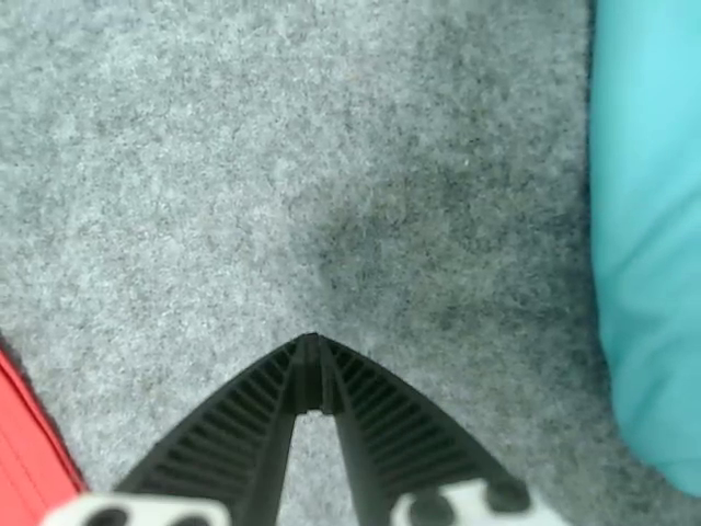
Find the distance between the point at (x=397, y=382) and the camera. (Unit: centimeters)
10.6
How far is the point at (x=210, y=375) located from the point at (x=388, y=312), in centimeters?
5.7
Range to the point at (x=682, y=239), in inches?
4.9
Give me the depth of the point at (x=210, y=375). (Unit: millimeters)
151
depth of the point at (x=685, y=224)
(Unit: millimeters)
123
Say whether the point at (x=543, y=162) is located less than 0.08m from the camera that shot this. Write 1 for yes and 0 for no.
0
